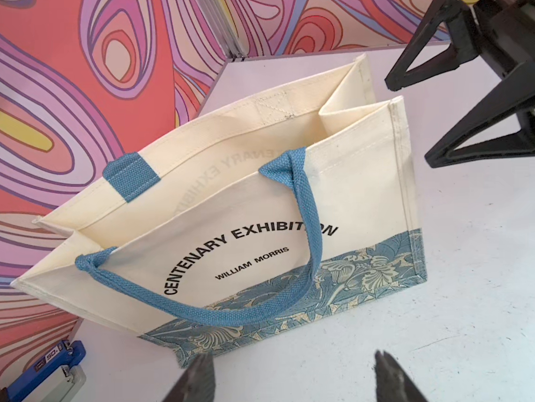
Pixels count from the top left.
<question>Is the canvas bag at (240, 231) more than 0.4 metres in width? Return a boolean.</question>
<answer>false</answer>
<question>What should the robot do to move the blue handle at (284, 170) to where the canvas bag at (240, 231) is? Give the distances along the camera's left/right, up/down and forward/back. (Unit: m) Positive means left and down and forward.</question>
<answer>0.039, 0.046, 0.044</answer>
